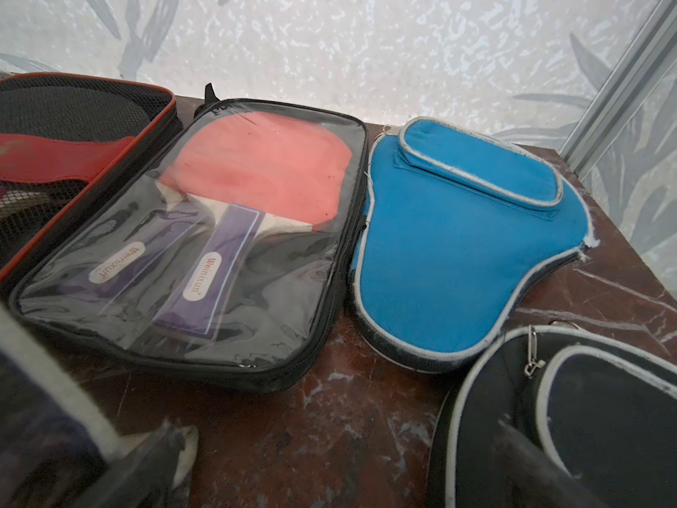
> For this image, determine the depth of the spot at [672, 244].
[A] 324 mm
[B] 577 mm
[A]
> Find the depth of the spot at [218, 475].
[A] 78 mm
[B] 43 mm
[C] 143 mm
[C]
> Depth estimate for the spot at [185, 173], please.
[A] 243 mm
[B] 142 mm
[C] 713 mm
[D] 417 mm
[A]
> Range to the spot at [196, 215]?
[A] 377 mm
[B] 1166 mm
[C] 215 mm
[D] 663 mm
[C]
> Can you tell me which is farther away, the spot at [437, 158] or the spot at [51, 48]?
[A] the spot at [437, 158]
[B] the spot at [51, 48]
[B]
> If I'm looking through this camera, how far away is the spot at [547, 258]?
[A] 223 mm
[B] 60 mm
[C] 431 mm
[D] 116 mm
[A]
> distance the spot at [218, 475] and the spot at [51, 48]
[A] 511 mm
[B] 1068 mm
[A]
